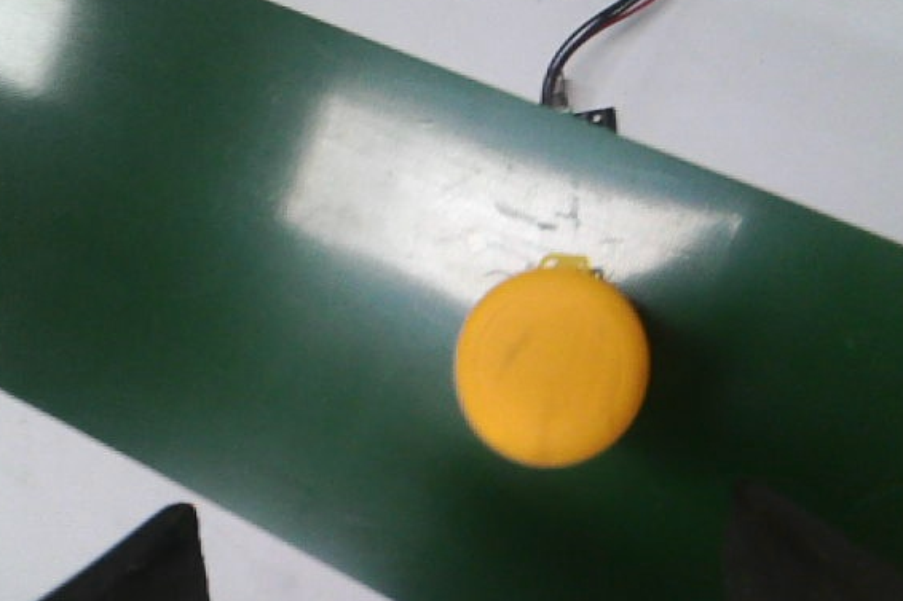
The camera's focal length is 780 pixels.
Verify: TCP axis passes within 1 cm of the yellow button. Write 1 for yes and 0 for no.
0

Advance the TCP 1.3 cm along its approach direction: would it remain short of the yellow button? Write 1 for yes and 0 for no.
1

